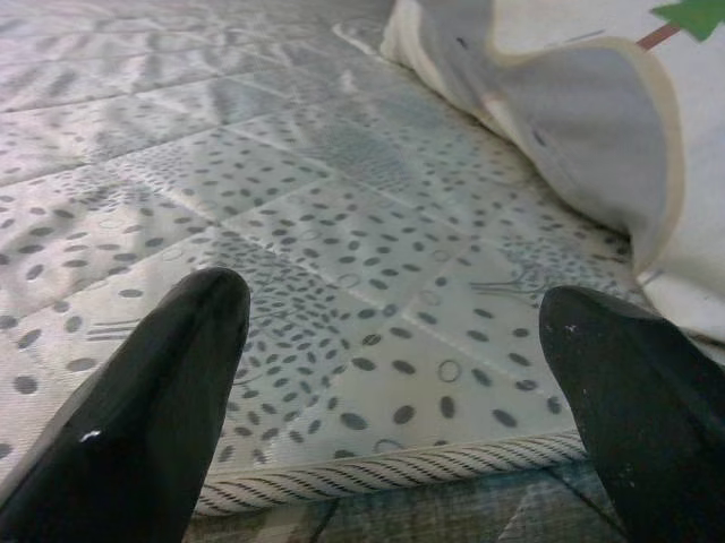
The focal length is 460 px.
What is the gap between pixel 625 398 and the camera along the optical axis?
71 mm

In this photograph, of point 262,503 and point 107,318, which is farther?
point 107,318

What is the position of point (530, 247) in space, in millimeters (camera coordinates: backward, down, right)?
(-258, -13, 91)

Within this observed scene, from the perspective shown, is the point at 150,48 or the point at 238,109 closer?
the point at 238,109

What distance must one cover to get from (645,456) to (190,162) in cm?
27.4

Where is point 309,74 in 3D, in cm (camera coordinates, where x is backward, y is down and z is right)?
(-48.8, -20.9, -6.3)

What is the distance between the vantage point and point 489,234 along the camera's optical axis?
10.35 inches

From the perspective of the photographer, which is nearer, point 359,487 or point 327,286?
point 359,487

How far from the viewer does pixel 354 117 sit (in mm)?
395

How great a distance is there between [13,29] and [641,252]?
2.000 ft

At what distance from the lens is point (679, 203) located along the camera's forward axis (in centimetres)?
21.1

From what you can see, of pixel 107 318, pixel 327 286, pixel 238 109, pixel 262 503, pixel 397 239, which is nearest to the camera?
pixel 262 503

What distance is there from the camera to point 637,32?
248mm

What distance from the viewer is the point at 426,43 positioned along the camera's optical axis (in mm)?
481

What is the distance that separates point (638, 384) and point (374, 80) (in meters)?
0.493

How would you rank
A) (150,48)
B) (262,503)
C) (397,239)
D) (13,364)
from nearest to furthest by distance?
(262,503)
(13,364)
(397,239)
(150,48)

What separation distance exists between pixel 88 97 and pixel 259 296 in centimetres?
26.9

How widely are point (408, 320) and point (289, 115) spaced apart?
0.247 meters

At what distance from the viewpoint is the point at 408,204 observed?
27.8cm

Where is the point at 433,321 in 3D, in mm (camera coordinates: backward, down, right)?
(-192, 22, 27)

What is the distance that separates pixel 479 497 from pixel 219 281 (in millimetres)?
105

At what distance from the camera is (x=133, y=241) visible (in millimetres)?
206

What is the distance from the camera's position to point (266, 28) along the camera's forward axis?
0.660 m
